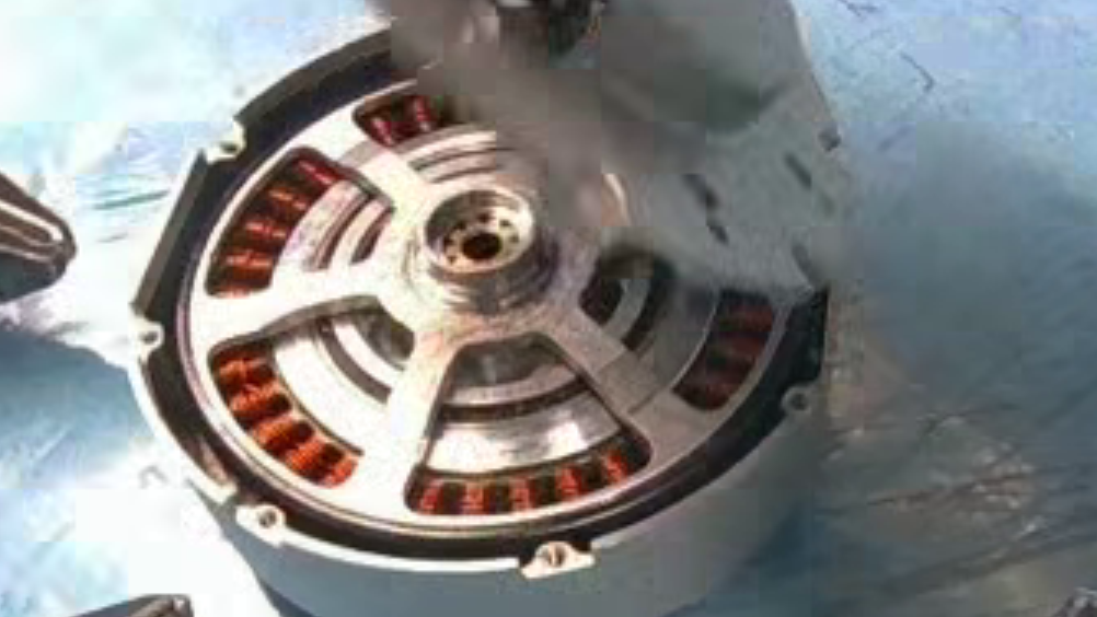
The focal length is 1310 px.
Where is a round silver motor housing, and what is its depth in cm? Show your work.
Position in the image: (477, 438)
Opposite edges: (172, 219), (740, 563)
Size in the image = sqrt((740 - 172)**2 + (563 - 219)**2) = 664 px
Actual size ~ 8.9 cm
Depth = focal length * actual size / size in the image = 1310 * 8.9 / 664 = 17.6 cm
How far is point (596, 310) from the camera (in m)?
0.167
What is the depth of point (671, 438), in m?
0.155
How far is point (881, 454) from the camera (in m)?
0.179
